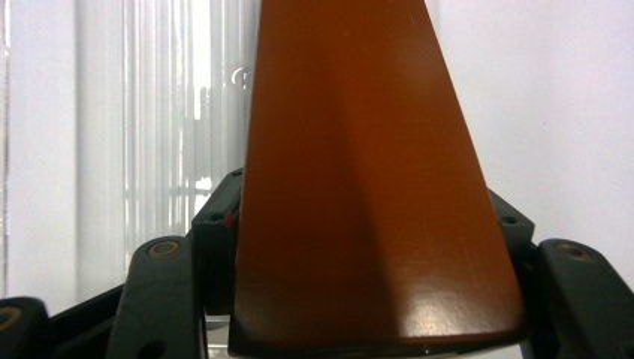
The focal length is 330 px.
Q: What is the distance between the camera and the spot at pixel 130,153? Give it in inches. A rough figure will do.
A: Roughly 8 in.
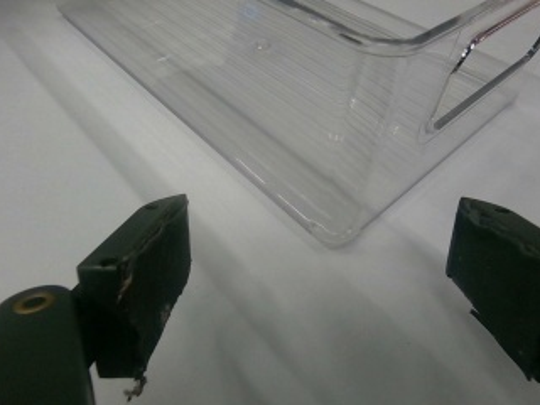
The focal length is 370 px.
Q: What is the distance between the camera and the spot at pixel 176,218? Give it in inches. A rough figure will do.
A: Roughly 3 in.
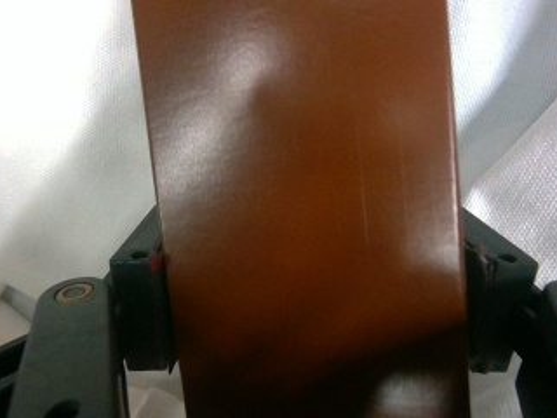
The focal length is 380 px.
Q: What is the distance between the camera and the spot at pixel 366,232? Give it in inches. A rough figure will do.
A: Roughly 3 in.
